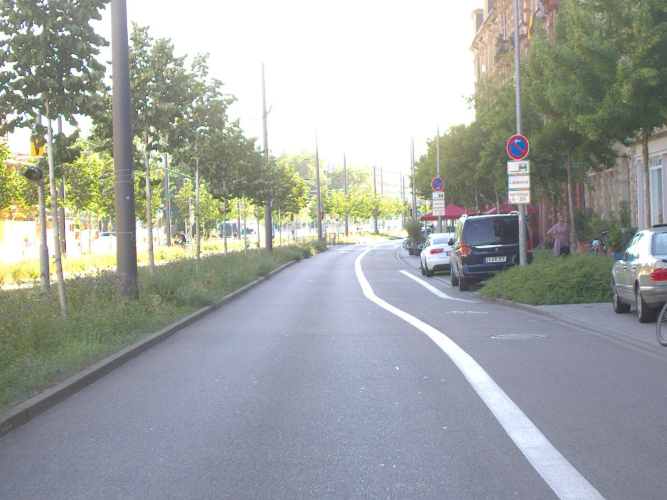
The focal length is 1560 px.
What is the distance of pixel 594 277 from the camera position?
30752mm

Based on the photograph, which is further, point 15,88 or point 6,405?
point 15,88

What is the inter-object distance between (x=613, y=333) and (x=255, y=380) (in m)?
8.28

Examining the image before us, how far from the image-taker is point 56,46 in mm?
21327

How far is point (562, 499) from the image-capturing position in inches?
357

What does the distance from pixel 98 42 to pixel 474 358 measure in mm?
6966

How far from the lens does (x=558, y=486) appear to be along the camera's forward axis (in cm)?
958

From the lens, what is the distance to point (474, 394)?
583 inches

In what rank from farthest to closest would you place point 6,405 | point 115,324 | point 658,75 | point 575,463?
1. point 658,75
2. point 115,324
3. point 6,405
4. point 575,463

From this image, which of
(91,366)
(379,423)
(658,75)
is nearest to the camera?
(379,423)

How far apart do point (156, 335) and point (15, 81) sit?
160 inches

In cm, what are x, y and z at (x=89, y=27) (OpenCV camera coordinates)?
(-335, -304, 2151)

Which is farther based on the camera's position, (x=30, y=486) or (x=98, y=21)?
(x=98, y=21)

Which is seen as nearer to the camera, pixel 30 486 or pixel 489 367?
pixel 30 486

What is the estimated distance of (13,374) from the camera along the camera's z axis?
14680 mm

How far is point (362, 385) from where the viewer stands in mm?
15757

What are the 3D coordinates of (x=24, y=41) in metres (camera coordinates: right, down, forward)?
(-4.26, -2.87, 21.64)

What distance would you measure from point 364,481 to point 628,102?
22601 mm

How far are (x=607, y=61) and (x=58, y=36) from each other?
516 inches

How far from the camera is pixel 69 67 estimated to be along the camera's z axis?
21.7 metres

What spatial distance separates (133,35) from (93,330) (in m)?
8.48

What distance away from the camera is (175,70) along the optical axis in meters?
31.3

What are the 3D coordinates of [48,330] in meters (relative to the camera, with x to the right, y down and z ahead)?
(-3.45, 0.98, 19.00)
